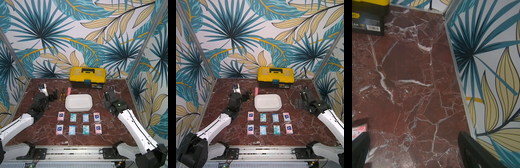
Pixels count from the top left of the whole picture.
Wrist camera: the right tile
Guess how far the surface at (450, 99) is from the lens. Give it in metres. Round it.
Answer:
Approximately 0.39 metres.
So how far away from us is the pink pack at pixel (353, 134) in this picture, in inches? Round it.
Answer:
About 8 inches from the camera.
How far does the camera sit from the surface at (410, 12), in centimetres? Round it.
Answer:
Maybe 41 centimetres.
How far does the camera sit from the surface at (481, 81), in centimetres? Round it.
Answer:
Maybe 43 centimetres.
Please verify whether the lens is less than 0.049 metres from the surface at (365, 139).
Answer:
No.
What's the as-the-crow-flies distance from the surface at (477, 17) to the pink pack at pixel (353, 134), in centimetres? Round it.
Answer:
Approximately 56 centimetres.
